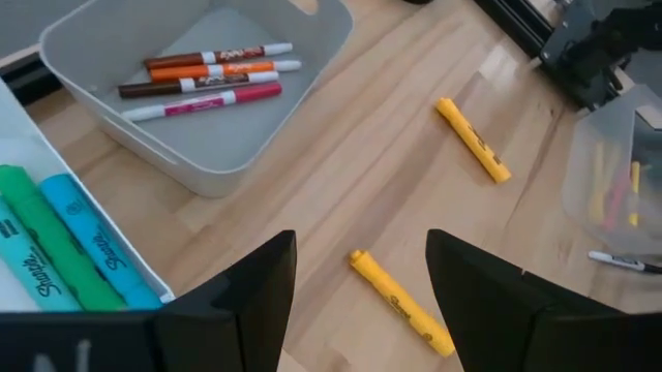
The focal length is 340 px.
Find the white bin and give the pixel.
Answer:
(78, 181)

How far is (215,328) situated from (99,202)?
9.78 inches

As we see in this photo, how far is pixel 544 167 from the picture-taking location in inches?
17.33

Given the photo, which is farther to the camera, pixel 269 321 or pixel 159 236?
pixel 159 236

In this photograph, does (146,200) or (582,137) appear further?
(582,137)

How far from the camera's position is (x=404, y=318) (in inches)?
11.87

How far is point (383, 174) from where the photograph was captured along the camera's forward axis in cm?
34.4

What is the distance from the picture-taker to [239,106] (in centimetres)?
30.4

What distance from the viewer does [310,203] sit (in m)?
0.305

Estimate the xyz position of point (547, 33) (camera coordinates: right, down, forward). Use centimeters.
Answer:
(33.6, -24.4, 52.0)

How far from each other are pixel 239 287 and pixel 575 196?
0.507 metres

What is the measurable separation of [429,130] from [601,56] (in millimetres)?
300

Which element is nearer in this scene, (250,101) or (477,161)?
(250,101)

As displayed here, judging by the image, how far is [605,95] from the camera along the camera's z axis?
20.21 inches

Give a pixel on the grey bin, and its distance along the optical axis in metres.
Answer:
(322,41), 0.315 metres

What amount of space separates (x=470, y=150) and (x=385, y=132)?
11.5cm

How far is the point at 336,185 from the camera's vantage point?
32.0cm

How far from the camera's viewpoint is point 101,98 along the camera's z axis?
25.6cm

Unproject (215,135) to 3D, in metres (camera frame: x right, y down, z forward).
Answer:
(-0.101, -0.046, 0.287)
